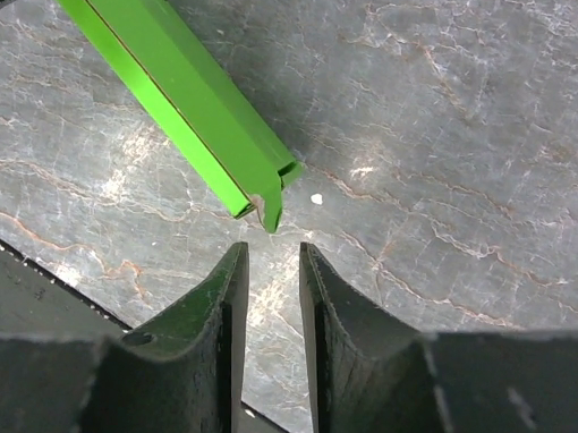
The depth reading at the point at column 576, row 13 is 23.0 centimetres.
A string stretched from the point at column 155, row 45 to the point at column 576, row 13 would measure 21.6 centimetres.
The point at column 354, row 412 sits 6.7 centimetres from the camera.
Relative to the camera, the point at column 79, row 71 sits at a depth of 26.0 centimetres.
